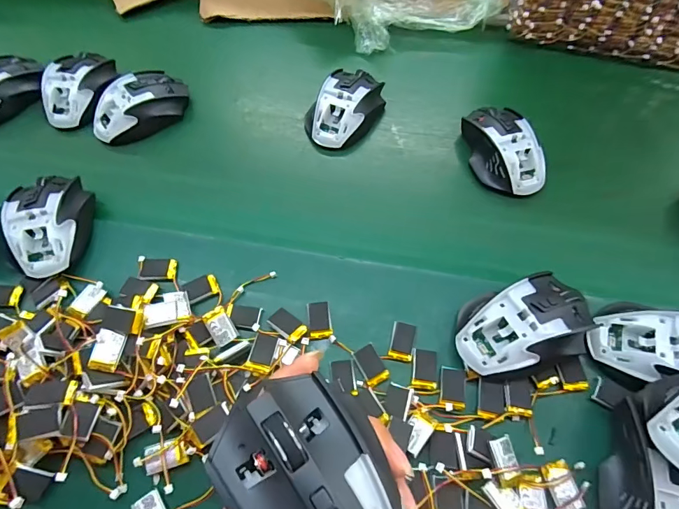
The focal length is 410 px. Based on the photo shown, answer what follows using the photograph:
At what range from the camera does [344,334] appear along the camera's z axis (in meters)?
0.360

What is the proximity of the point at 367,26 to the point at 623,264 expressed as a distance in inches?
16.46

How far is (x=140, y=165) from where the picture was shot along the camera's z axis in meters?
0.474

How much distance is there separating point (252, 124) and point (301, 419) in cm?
40.8

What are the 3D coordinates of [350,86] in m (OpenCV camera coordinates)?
(0.012, -0.192, 0.467)

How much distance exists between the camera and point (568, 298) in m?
0.337

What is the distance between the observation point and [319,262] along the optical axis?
396mm

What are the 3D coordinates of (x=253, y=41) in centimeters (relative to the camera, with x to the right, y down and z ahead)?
(-12.1, -29.7, 56.8)

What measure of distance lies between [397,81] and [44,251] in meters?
0.449

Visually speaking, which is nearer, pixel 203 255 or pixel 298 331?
pixel 298 331

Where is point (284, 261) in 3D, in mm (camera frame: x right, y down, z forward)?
(-54, 7, 398)

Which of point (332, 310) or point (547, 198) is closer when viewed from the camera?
point (332, 310)

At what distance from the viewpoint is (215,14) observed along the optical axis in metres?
0.585

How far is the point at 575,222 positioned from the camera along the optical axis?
0.425 m

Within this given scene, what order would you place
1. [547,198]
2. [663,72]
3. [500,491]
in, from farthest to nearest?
[663,72] > [547,198] > [500,491]

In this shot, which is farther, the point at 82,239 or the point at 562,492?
the point at 82,239

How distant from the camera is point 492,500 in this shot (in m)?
0.286

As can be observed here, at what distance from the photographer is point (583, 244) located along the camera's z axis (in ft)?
1.375

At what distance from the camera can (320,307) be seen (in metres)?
0.366

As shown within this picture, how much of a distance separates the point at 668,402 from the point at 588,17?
0.461m

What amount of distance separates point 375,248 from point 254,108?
249mm

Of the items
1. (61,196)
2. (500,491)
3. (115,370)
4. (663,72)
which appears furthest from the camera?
(663,72)

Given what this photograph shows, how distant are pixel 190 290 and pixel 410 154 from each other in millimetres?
280
